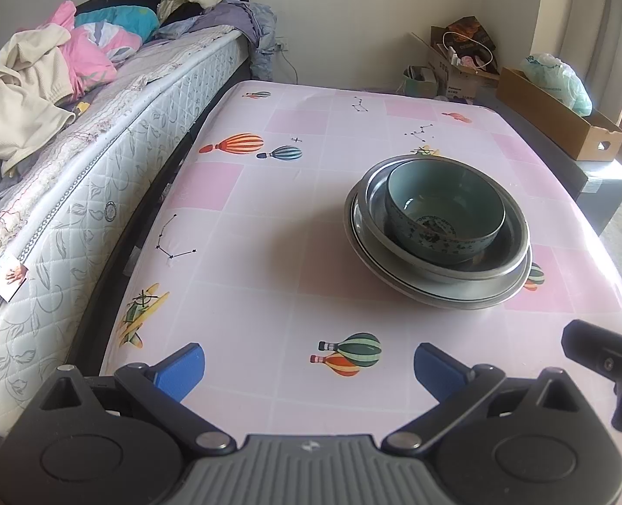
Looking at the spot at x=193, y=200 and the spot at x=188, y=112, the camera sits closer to the spot at x=193, y=200.
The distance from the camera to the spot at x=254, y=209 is 36.3cm.
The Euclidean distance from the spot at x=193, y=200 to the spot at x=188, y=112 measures 73.4cm.
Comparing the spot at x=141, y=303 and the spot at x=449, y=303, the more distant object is the spot at x=141, y=303.
